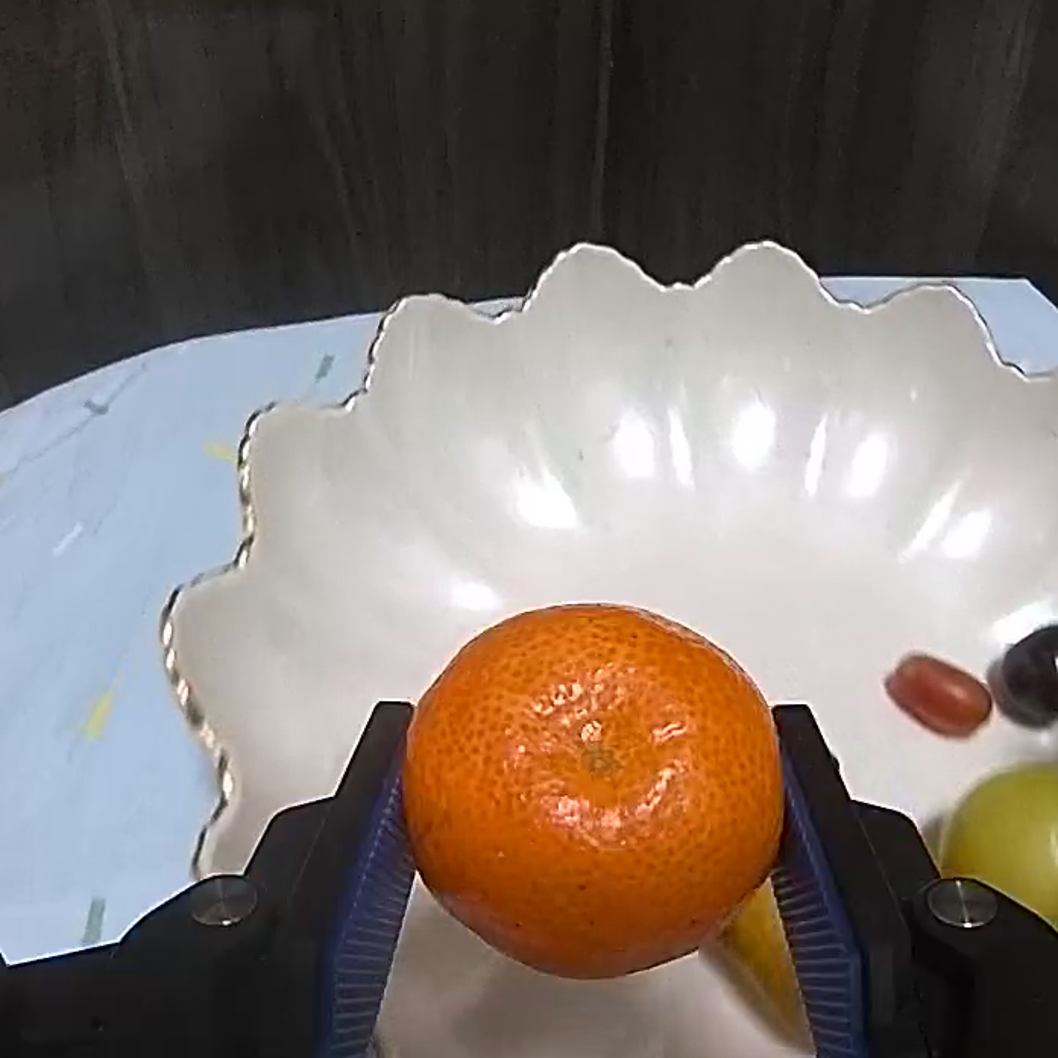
Input: For a two-finger grasp, how wide is the round brownish fruit at (588, 776)? Answer in a sentence.
Output: The real width of the round brownish fruit at (588, 776) is roughly 41 mm.
Input: Which is nearest the camera out of the green round fruit at (1043, 838) and the white wavy bowl? Answer in a sentence.
Output: In the depth comparison of the green round fruit at (1043, 838) and the white wavy bowl, the closer one is the green round fruit.
Input: What's the depth of the round brownish fruit at (588, 776) in this frame? Answer in a sentence.
Output: The picture puts the round brownish fruit at (588, 776) at a depth of 90 mm.
Input: Determine the distance from the green round fruit at (1043, 838) to the round brownish fruit at (588, 776). Answer in a sentence.
Output: Taking depth into account, the green round fruit at (1043, 838) and the round brownish fruit at (588, 776) are 141 mm apart.
